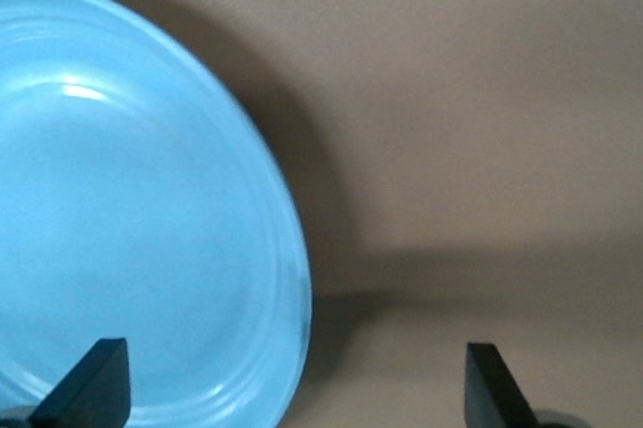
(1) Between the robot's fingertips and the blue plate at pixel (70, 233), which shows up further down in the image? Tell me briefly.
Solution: The robot's fingertips are further down in the image.
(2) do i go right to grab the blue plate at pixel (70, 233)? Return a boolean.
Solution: false
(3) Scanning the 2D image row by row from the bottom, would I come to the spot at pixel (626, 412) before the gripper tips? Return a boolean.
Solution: True.
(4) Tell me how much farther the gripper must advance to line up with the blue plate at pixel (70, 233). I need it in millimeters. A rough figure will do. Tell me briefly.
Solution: 58mm or so.
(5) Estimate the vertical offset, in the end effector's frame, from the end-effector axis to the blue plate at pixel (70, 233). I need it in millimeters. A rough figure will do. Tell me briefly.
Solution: Move 20mm up.
